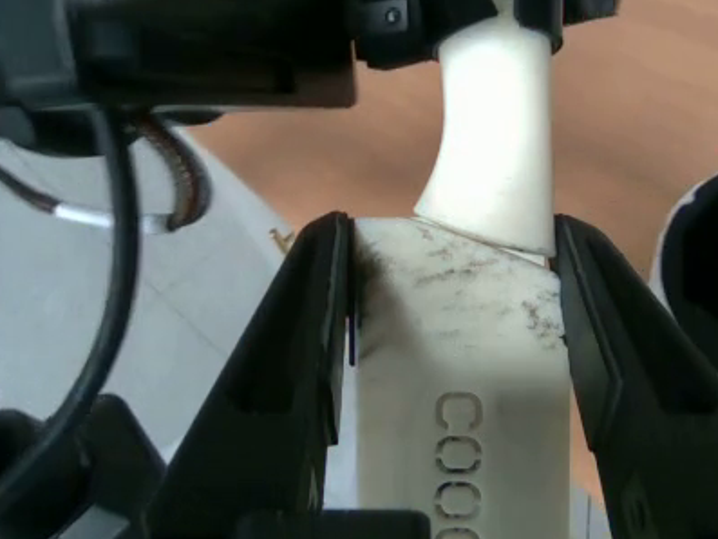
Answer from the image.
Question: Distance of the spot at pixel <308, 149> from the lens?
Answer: 0.725m

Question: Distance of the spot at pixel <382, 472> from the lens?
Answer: 0.128m

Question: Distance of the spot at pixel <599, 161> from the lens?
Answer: 0.567m

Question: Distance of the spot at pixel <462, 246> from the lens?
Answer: 0.129m

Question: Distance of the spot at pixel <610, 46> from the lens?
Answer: 0.668m

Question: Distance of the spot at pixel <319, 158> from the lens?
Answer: 0.709m

